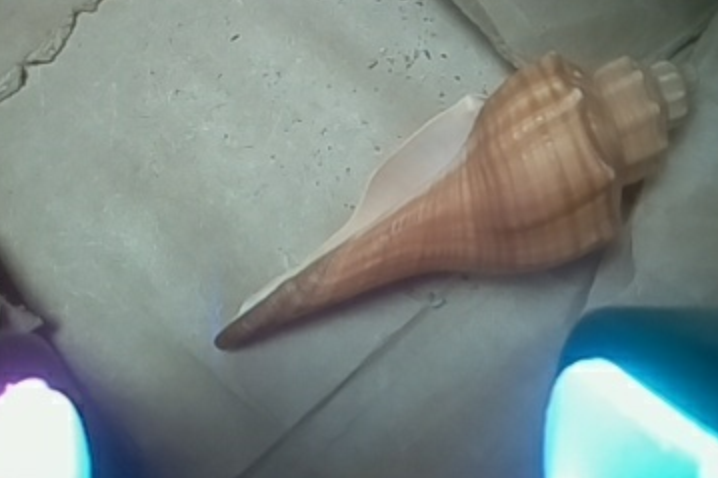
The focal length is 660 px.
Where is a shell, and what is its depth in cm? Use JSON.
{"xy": [527, 197], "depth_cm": 9.5}
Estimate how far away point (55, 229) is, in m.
0.13
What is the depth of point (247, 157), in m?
0.13
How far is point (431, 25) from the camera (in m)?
0.13
